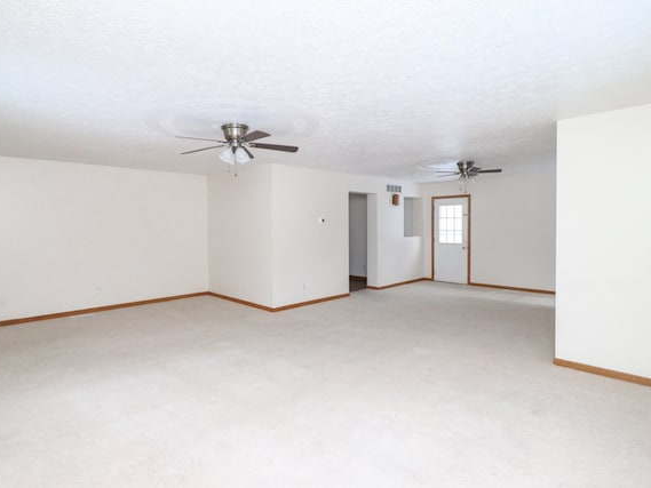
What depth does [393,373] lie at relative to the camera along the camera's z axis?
3508mm

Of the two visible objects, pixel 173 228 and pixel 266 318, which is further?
pixel 173 228

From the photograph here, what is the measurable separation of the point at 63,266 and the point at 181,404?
4003 mm

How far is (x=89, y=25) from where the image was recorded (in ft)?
5.81

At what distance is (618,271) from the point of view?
342 centimetres

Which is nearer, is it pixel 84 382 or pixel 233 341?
pixel 84 382

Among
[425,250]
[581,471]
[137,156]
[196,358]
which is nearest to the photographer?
[581,471]

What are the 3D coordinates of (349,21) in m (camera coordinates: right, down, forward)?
(0.11, -1.04, 1.79)

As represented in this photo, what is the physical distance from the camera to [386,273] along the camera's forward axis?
7.93 meters

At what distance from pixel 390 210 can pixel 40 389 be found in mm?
6414

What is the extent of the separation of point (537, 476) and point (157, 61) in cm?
309

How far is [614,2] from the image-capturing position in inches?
67.0

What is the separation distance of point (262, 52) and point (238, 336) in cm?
340

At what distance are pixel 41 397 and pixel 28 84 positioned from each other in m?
2.33

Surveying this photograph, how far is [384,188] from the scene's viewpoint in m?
7.82

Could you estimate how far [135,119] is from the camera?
331cm

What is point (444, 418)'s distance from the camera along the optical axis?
8.83 ft

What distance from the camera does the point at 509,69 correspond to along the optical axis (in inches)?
94.9

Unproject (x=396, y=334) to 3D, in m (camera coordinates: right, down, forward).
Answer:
(0.86, 1.10, 4.74)

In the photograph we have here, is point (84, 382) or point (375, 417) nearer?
point (375, 417)

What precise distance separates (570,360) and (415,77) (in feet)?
9.79

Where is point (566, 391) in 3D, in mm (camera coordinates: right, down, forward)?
(1928, 1181, 3151)

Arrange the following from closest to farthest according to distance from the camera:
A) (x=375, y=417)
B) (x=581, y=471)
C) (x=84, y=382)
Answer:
(x=581, y=471) < (x=375, y=417) < (x=84, y=382)
